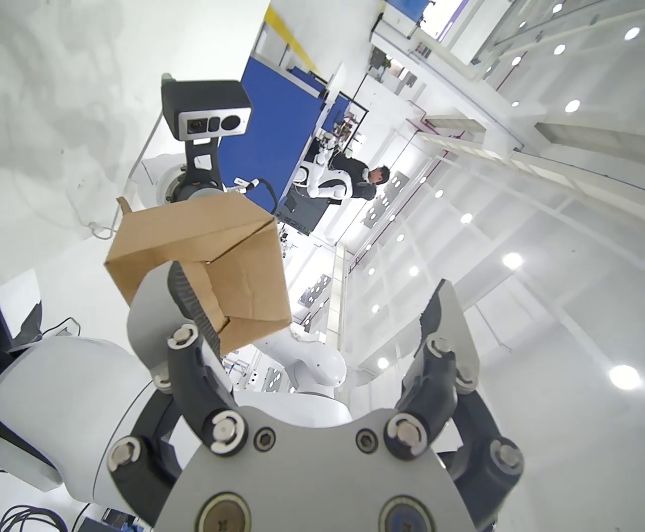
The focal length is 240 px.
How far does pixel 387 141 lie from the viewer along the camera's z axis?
7045 millimetres

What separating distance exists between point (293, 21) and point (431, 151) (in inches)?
257.43

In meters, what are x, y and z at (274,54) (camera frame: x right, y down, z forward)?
(-0.363, -2.024, 2.129)

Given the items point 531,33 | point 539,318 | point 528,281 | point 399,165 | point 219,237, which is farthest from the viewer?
point 399,165

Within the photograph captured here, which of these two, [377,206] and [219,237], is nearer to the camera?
[219,237]

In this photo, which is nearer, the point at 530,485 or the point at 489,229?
the point at 530,485

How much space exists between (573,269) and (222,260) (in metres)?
5.04

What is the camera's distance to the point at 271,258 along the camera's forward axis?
139 mm

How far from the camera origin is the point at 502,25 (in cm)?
453.5

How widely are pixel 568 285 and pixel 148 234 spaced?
4.93 metres

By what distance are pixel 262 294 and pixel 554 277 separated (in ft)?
16.51

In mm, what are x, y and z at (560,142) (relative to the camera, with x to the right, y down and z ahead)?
(4824, -2559, 4290)

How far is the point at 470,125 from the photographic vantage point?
20.120 ft

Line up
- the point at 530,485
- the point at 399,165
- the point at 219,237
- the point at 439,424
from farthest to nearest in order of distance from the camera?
the point at 399,165 → the point at 530,485 → the point at 219,237 → the point at 439,424

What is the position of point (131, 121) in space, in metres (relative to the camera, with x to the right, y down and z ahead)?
(-0.245, -0.204, 0.306)

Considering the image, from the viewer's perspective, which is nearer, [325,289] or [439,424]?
[439,424]

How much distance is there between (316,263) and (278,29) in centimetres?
614.6

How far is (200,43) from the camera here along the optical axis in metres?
0.34

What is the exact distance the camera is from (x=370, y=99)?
21.194 ft

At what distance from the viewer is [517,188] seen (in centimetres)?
476.1

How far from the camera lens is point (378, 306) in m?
6.71

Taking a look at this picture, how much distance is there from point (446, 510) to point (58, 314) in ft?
6.85

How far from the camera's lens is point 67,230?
29.9 cm
